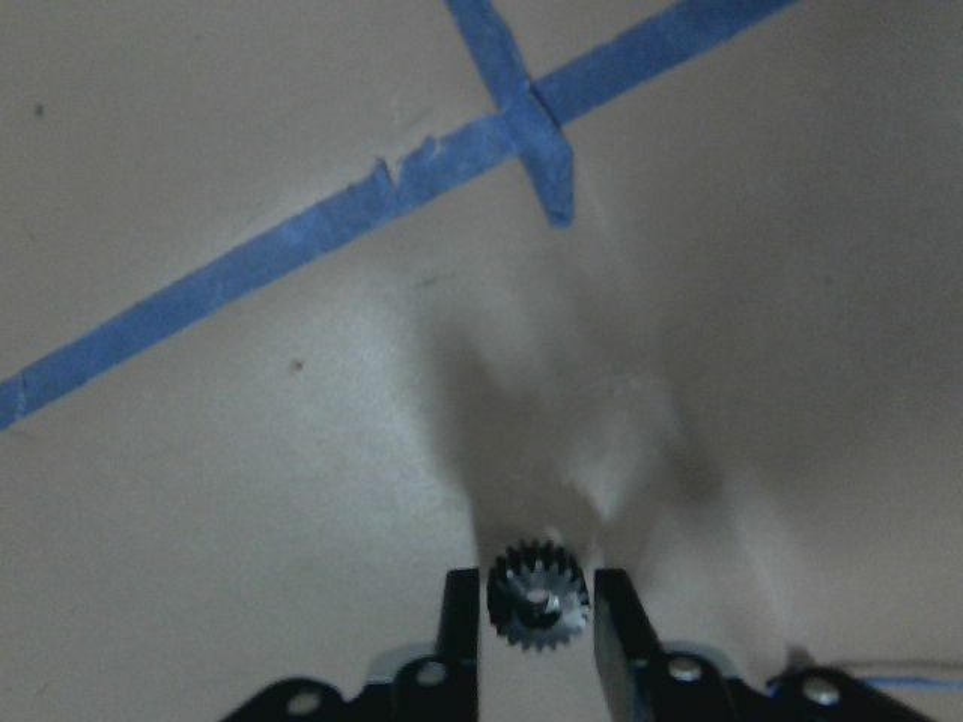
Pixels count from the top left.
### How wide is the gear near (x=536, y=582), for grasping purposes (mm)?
22 mm

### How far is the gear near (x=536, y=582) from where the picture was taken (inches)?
5.9 in

